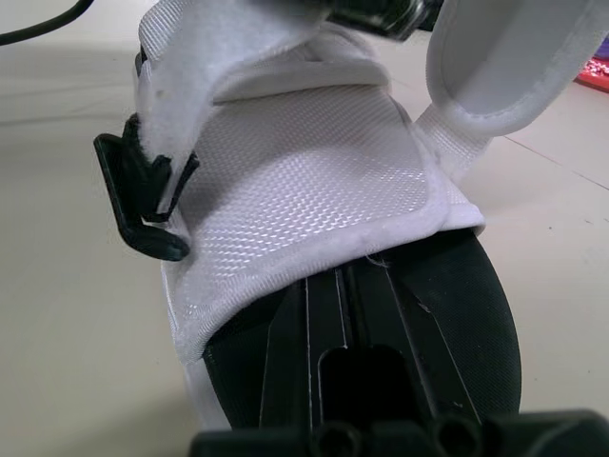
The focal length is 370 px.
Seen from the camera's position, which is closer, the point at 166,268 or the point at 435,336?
the point at 435,336

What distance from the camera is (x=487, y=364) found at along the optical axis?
87 mm

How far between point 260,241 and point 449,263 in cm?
5.2

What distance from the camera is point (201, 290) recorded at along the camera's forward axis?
8.4 centimetres

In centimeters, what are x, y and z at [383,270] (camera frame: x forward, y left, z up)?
(7.2, -1.5, -0.8)

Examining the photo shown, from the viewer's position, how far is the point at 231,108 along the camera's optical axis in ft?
0.308

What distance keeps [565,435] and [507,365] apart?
5.6cm

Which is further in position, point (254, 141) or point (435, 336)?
point (254, 141)

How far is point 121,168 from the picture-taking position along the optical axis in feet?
0.269

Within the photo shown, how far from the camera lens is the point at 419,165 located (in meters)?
0.094

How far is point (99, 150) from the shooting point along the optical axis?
81 mm

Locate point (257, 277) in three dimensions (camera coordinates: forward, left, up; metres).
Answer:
(0.078, 0.010, -0.010)

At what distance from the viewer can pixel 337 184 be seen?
0.273 ft

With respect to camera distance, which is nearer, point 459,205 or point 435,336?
point 435,336

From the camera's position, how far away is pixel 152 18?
0.109 m

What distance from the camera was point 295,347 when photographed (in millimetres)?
60

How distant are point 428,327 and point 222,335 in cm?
4.7

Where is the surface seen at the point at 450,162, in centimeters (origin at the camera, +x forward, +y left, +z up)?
(11.2, -4.4, 2.0)

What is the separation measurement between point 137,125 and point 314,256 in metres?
0.046
